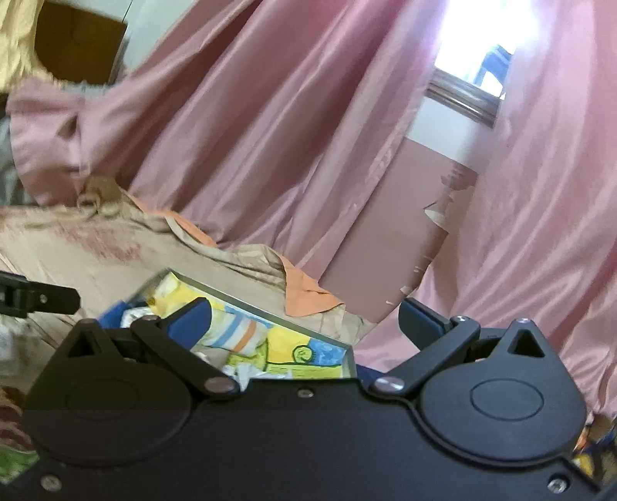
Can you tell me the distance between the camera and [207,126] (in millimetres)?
481

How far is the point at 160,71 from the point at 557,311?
94.8cm

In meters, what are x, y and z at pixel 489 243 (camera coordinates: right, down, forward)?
(0.344, -0.028, 0.485)

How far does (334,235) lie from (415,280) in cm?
23.4

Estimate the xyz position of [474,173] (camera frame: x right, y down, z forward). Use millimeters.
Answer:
(381, -199, 585)

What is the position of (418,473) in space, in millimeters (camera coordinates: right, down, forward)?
(18, 36, 36)

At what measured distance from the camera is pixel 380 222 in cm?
64.1

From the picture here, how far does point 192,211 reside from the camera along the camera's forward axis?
1.850 ft

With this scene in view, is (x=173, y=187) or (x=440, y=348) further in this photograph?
(x=173, y=187)

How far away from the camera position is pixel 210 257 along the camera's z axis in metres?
0.57

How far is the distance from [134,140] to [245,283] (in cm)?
37.3

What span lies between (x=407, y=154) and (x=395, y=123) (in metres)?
0.10

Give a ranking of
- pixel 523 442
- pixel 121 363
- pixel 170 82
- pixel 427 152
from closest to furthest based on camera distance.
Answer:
pixel 523 442
pixel 121 363
pixel 170 82
pixel 427 152

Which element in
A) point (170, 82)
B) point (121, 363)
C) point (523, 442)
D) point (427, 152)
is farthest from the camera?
point (427, 152)

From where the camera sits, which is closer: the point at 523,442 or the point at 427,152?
the point at 523,442

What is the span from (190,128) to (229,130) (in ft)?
0.26

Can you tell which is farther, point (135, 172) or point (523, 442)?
point (135, 172)

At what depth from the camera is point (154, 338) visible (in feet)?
0.25

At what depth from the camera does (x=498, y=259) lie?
49.8 centimetres

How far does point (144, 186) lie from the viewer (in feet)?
1.60

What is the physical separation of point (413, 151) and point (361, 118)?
16.8cm

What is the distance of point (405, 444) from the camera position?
4.3 centimetres

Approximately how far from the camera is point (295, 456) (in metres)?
0.04
